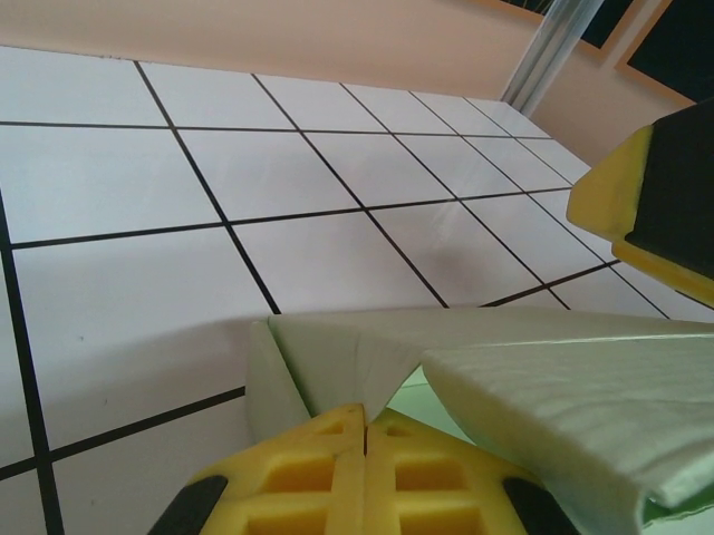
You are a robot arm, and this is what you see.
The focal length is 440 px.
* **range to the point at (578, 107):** 624 mm
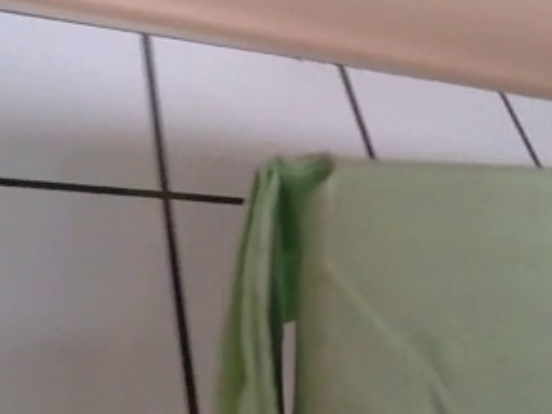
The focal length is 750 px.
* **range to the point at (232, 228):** 290 mm
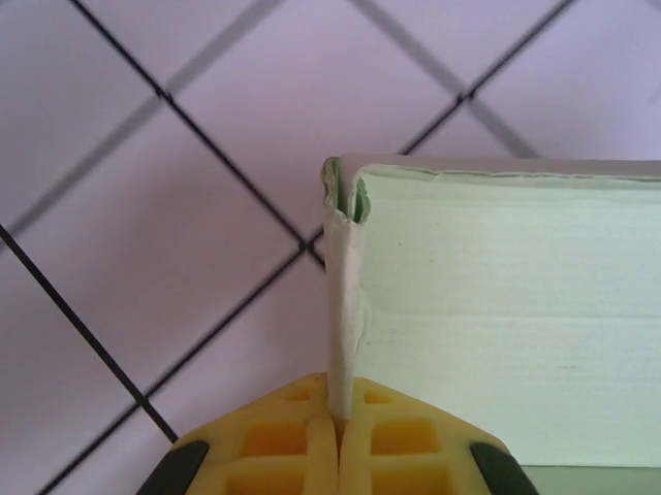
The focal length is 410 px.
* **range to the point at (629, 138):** 182 mm
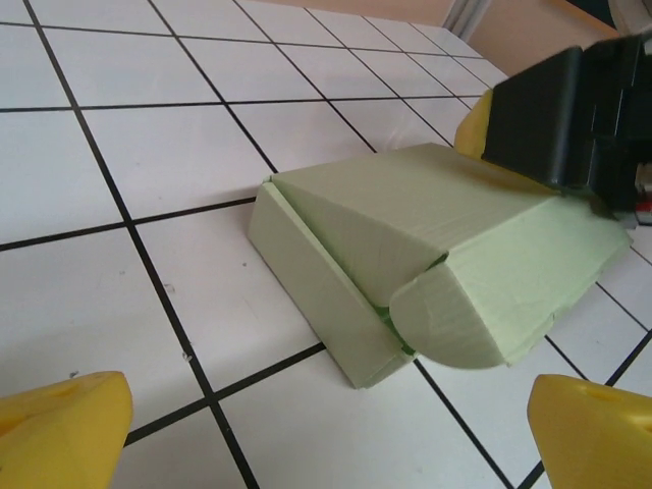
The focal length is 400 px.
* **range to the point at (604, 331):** 277 mm
